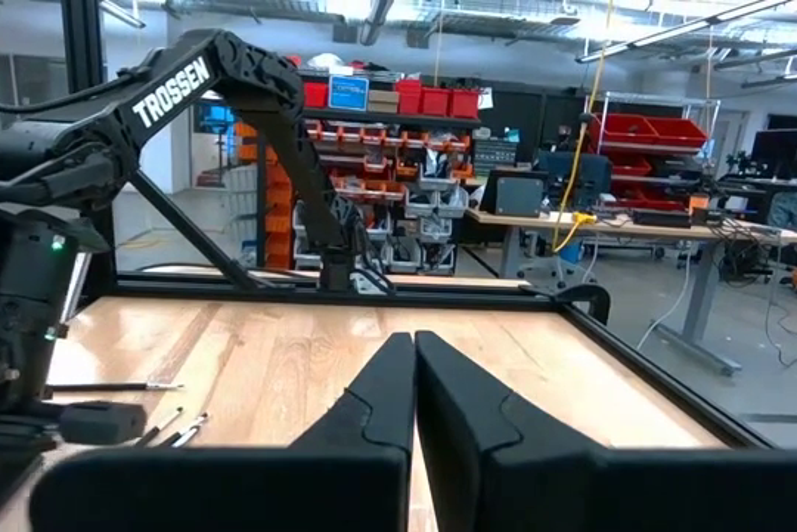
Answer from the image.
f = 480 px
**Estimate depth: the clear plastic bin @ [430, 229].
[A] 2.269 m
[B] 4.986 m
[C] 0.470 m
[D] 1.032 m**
A

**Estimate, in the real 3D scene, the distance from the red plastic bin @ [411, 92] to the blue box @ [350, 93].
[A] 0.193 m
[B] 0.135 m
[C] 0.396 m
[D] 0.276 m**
D

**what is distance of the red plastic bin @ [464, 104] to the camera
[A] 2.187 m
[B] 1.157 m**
A

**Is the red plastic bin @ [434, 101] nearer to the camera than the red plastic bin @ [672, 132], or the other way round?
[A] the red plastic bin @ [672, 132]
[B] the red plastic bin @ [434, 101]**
B

